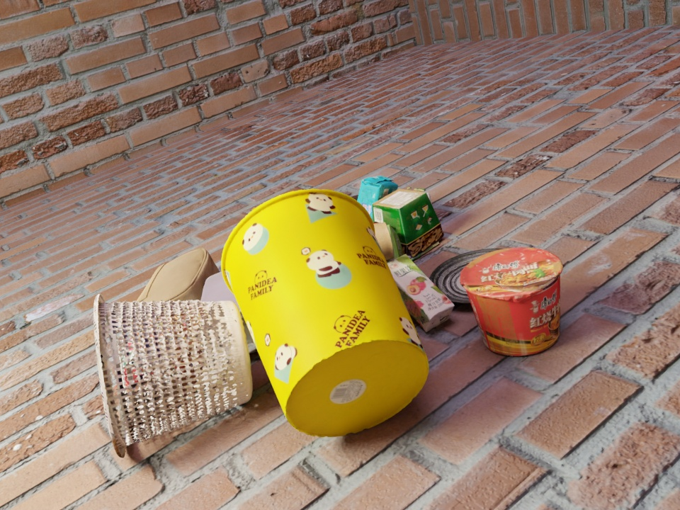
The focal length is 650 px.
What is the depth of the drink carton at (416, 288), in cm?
102.2
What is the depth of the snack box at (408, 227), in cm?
127.2
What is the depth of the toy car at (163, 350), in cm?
103.4
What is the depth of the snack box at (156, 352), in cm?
110.4
